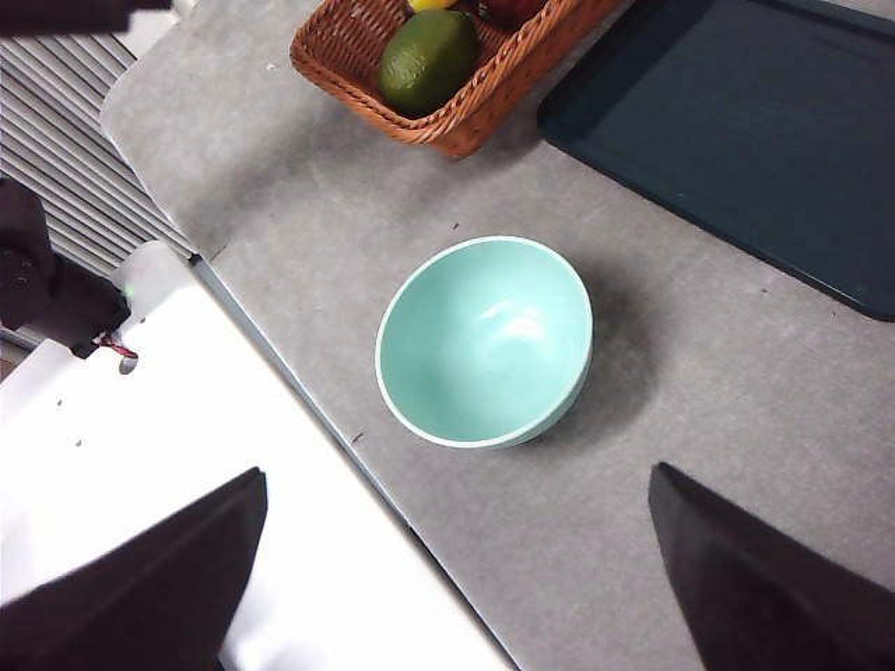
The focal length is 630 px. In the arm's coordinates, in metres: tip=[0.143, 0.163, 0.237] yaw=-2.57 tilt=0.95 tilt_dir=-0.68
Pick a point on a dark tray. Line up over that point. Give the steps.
Dark tray: at (755, 133)
Where the gripper would land: (642, 604)
Error right in the picture ≈ 0.101 m
Error up in the picture ≈ 0.250 m
Picture right, in the arm's axes = (cos(yaw), sin(yaw)) = (cos(-2.57), sin(-2.57)) = (-0.841, -0.541)
Picture up, in the arm's axes = (-sin(yaw), cos(yaw)) = (0.541, -0.841)
Move = error right × picture right + error up × picture up = 0.101 × (-0.841, -0.541) + 0.250 × (0.541, -0.841) = (0.050, -0.265) m
Target = tip + move = (0.143, 0.163) + (0.050, -0.265) = (0.193, -0.102) m
Length of the move = √(0.050² + (-0.265)²) = 0.270 m
Already lined up (within 0.02 m)? 0.270 ≥ 0.02, so no
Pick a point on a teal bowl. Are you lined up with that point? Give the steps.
Teal bowl: at (483, 343)
Where the gripper would land: (642, 604)
Error right in the picture ≈ -0.071 m
Error up in the picture ≈ 0.145 m
Picture right, in the arm's axes = (cos(yaw), sin(yaw)) = (cos(-2.57), sin(-2.57)) = (-0.841, -0.541)
Picture up, in the arm's axes = (-sin(yaw), cos(yaw)) = (0.541, -0.841)
Move = error right × picture right + error up × picture up = -0.071 × (-0.841, -0.541) + 0.145 × (0.541, -0.841) = (0.138, -0.084) m
Target = tip + move = (0.143, 0.163) + (0.138, -0.084) = (0.281, 0.079) m
Length of the move = √(0.138² + (-0.084)²) = 0.162 m
Lined up (within 0.02 m)? 0.162 ≥ 0.02, so no
